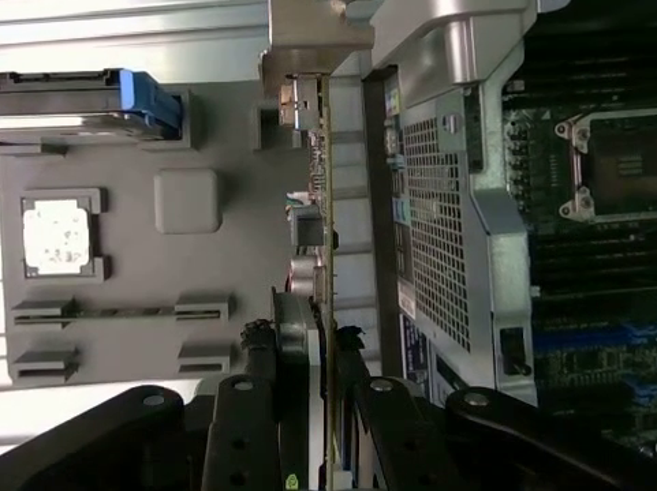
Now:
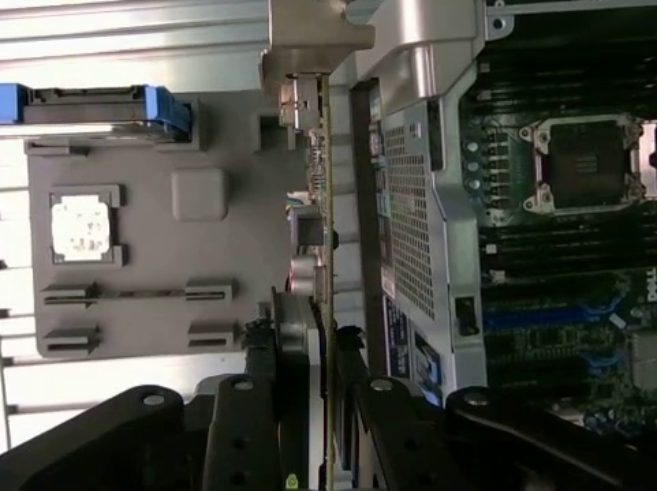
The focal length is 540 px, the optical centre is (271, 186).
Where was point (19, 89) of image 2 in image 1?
out of view
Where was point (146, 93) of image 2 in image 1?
[121, 78]
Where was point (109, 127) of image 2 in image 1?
[79, 120]
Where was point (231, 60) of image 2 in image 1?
[229, 47]
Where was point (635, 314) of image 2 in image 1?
out of view
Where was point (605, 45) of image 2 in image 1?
[653, 29]
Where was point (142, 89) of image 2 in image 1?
[116, 73]
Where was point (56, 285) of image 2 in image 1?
[29, 302]
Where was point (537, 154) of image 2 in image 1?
[575, 153]
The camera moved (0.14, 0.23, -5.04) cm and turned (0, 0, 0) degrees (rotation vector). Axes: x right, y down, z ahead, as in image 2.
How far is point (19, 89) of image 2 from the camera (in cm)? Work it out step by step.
In image 1: out of view, so can't triangulate
Estimated depth ≈ 27.3 cm
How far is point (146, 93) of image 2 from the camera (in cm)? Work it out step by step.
In image 1: (121, 78)
Lens distortion: small
With the camera's turn undone = (121, 78) rotated by (0, 0, 0) degrees = (121, 78)
Disparity in x = 121 - 146 = -25 px
Pixels from centre = 121 - 271 = -150 px
Depth = (focal length × move right - pixels from centre × move ahead) / disparity = (540 × 0.14 - (-150) × (-5.04)) / (-25) = (75.6 - 756) / (-25) = -680.4 / (-25) = 27.2 cm
